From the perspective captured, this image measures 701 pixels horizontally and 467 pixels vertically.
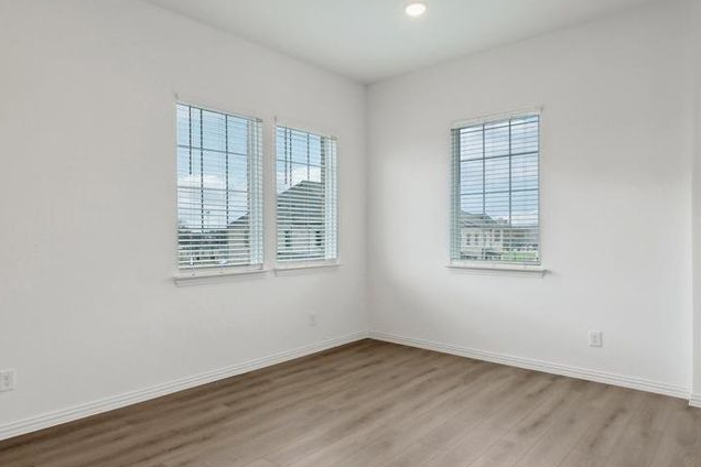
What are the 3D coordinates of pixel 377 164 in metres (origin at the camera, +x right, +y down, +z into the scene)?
(0.30, -0.78, 5.44)

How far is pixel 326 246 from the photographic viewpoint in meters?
5.07

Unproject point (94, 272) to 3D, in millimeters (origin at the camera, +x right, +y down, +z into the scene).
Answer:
(-1758, 269, 3229)

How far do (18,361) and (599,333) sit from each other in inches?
166

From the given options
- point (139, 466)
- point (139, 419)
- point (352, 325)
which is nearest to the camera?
point (139, 466)

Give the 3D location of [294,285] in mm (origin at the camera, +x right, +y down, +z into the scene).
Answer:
(-552, 519, 4678)

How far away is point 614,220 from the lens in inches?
152

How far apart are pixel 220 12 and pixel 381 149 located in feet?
7.48

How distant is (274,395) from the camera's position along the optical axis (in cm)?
358

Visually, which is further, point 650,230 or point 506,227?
point 506,227

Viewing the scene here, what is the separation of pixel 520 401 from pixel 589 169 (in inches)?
77.7

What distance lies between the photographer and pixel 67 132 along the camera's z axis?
3122 millimetres

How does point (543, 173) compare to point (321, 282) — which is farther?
point (321, 282)

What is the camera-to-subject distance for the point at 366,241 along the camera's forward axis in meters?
5.54

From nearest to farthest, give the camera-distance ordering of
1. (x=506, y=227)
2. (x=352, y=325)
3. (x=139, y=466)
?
(x=139, y=466) → (x=506, y=227) → (x=352, y=325)

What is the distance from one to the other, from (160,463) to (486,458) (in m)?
1.77

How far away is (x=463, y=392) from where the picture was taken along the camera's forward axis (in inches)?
143

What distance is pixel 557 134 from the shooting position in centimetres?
415

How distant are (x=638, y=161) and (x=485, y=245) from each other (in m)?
1.44

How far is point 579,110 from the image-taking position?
4035 millimetres

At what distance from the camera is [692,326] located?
3.41m

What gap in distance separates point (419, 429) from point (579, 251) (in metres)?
2.12
